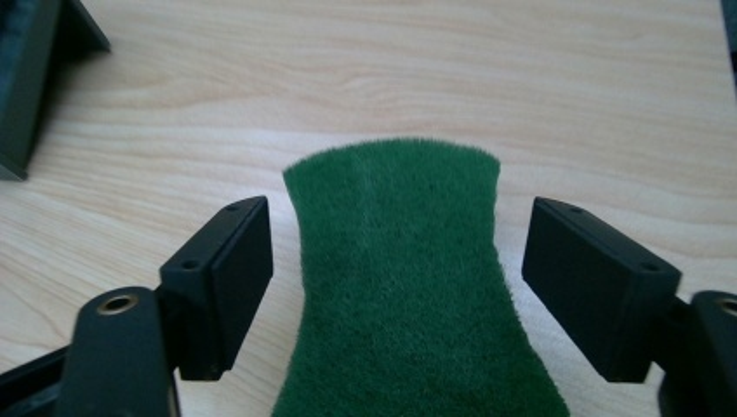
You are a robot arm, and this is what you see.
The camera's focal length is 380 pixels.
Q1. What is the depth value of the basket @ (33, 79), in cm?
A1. 17.5

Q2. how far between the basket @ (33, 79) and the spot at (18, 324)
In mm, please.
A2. 112

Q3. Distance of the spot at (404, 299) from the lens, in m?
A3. 0.107

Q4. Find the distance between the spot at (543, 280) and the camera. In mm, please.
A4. 97

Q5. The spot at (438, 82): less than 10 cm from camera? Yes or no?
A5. no

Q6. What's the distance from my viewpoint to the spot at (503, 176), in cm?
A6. 16.4

